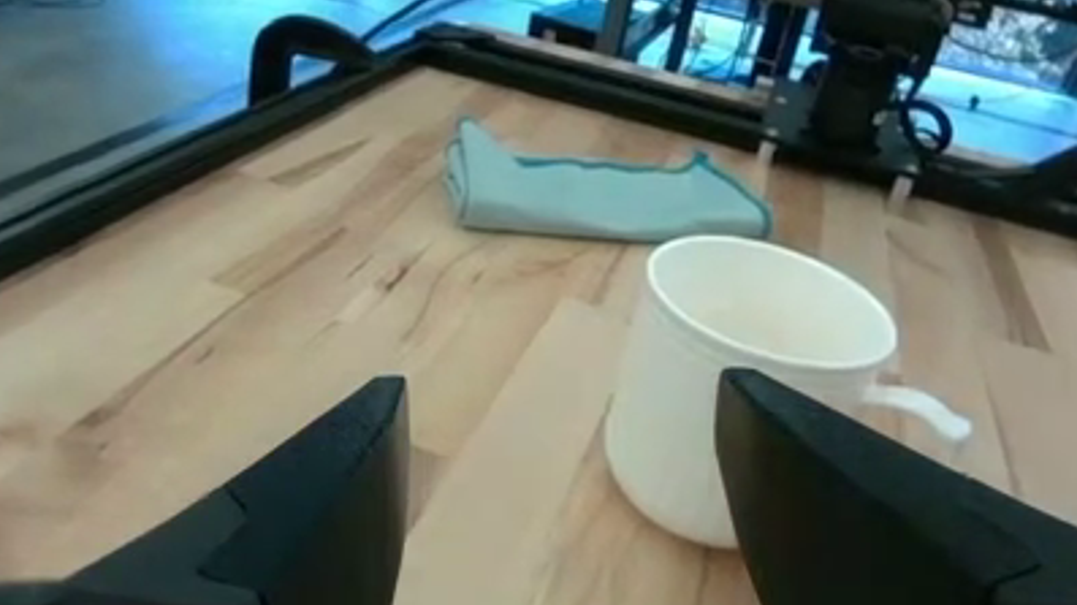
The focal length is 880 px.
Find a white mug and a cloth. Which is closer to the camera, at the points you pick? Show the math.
White mug: pixel (750, 305), depth ≈ 33.2 cm
Cloth: pixel (552, 196), depth ≈ 54.3 cm
Compare the depths: 33.2 < 54.3
Closer: white mug
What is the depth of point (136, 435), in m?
0.326
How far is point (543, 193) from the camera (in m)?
0.543
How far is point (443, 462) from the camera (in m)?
0.341
